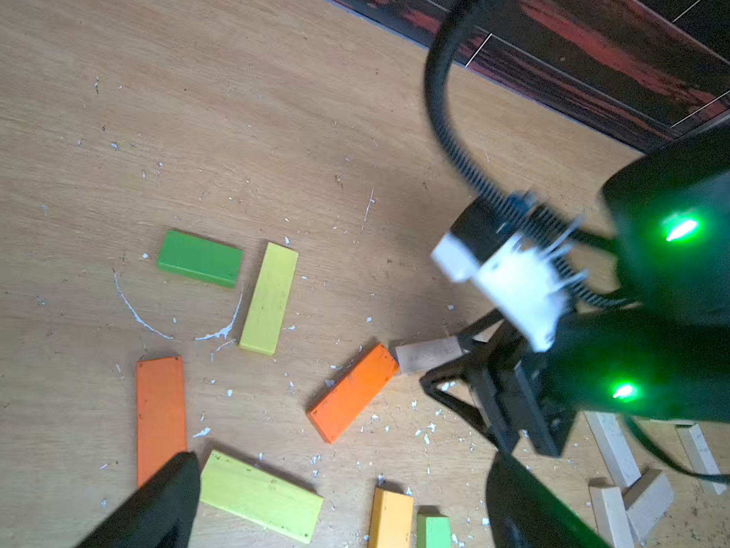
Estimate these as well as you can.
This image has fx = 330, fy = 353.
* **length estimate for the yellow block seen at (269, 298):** 0.090 m.
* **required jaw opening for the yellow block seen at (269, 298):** 0.030 m.
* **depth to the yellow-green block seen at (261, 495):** 0.229 m.
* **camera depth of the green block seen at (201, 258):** 0.266 m.
